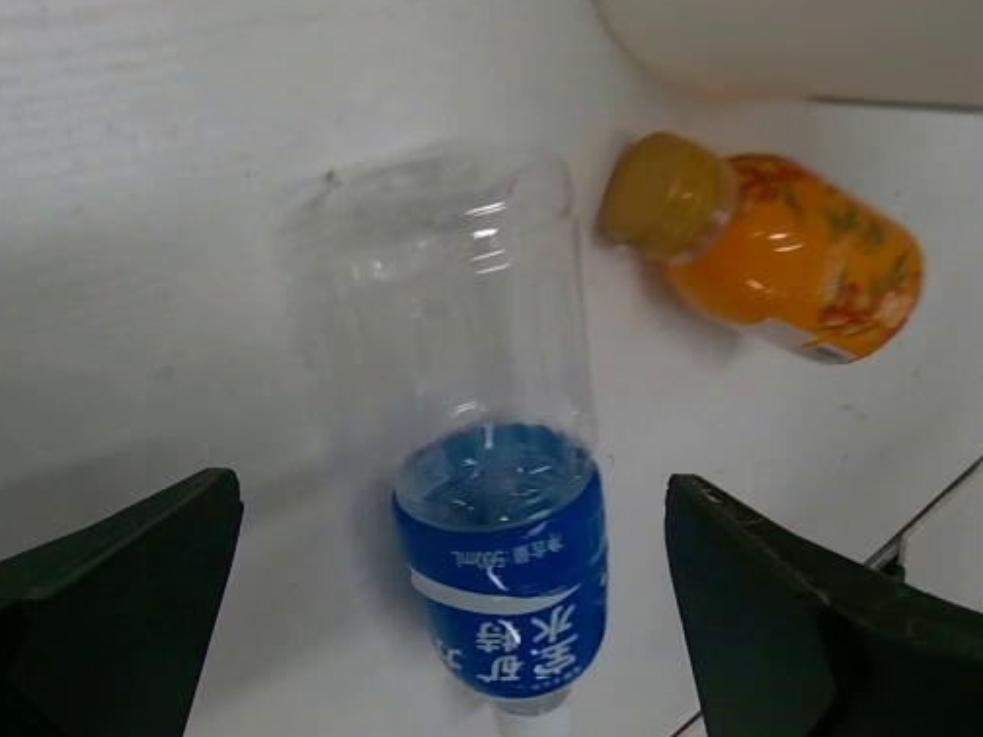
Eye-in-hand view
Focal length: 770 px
Q: If the robot exchanged the positions of the blue-labelled bottle at (x=457, y=240) and the labelled bottle at (x=769, y=250), would the labelled bottle at (x=769, y=250) appear on the left or right of the blue-labelled bottle at (x=457, y=240)?
A: left
Q: Is the list [the labelled bottle at (x=769, y=250), the blue-labelled bottle at (x=457, y=240)] already sorted by image x from largest to smallest, with x growing rightward?
A: yes
